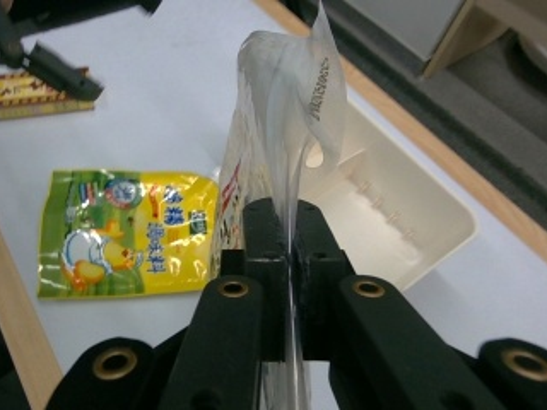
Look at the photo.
### Say the depth of the point at (158,140). A rough figure will do. Say it as you would aloud.
forty-seven centimetres

### Which one's further back, the point at (291,310) or the point at (55,327)?
the point at (55,327)

### From where this photo was taken, how far away is the point at (72,226)? A rough figure will do. Say it as you would aloud.
thirty-six centimetres

### I'd like to know the distance between the point at (62,228) and the point at (72,226). A rough figure will do. Say it as you would aloud.
one centimetre

### How far does the camera sit from the point at (48,238)? A rough figure will do. Say it as you would aloud.
thirty-five centimetres

### What's the spatial distance between the point at (291,310) and the point at (132,105)? A rough figure will do. Say it as you would aloud.
forty-eight centimetres

### distance from camera to the point at (132,105)? A rough figure will do. Say it as you would aloud.
forty-nine centimetres

